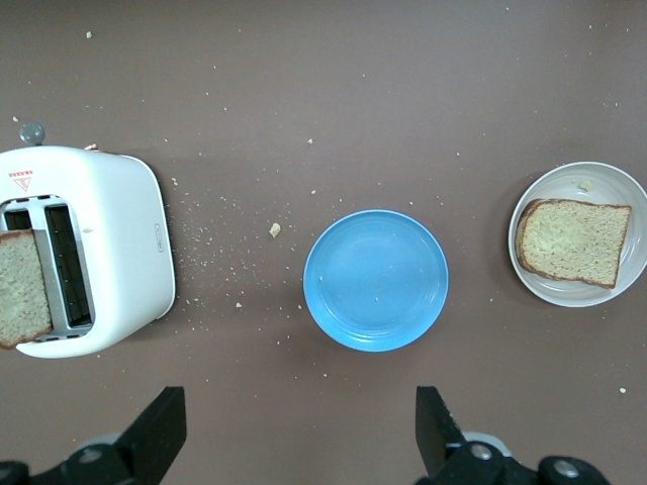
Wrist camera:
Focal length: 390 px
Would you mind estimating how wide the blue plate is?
Around 7.8 in across.

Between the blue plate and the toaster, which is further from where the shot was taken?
The blue plate is farther.

